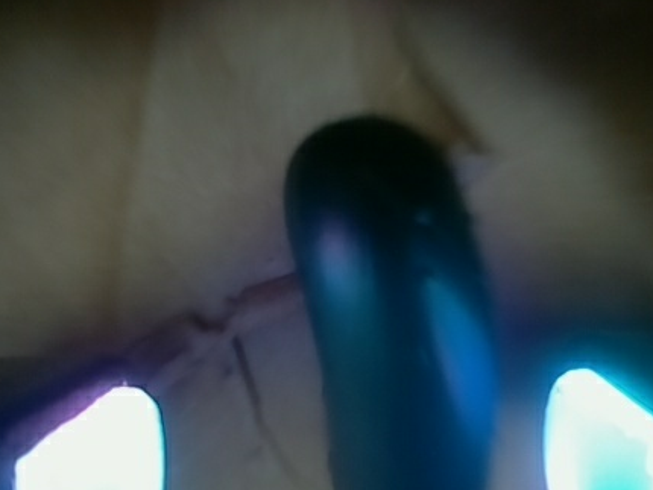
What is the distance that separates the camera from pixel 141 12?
0.266 feet

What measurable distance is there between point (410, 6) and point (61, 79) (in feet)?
0.20

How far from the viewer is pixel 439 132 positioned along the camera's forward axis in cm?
8.2

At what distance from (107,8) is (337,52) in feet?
0.13

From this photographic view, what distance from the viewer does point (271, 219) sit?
8.7 centimetres

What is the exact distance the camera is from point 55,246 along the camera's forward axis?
86 millimetres

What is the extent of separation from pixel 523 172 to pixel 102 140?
72 mm

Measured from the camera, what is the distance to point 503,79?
3.15 inches

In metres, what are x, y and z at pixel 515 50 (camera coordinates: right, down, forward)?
(0.031, -0.032, 0.079)

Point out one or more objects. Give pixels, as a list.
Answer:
- plastic pickle (395, 354)

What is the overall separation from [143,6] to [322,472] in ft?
0.29

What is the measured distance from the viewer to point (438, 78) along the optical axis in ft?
0.27

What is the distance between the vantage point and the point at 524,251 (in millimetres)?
83

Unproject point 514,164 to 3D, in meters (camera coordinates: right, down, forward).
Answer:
(0.031, -0.013, 0.082)

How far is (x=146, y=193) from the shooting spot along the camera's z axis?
86mm
